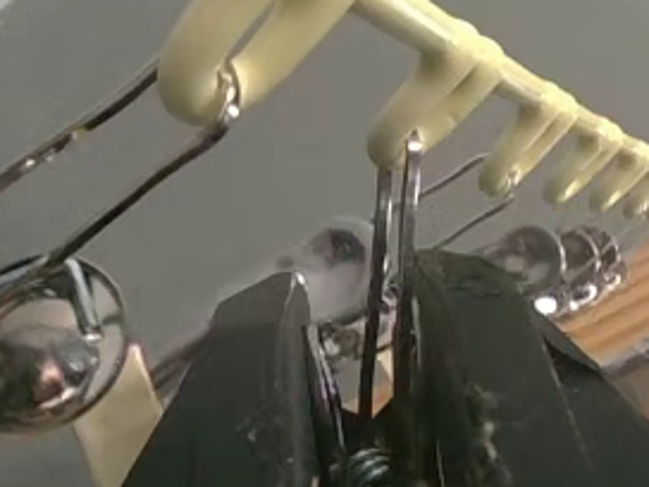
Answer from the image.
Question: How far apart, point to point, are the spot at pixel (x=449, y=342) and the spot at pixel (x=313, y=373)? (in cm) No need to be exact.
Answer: 2 centimeters

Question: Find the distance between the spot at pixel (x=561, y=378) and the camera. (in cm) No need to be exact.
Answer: 8 centimeters

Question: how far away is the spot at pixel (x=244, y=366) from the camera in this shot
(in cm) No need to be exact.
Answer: 8 centimeters

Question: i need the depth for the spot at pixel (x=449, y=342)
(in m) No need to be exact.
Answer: 0.08 meters

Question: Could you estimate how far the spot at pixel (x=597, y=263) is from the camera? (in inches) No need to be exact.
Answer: 7 inches

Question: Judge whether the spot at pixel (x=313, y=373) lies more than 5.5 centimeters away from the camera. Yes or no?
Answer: yes

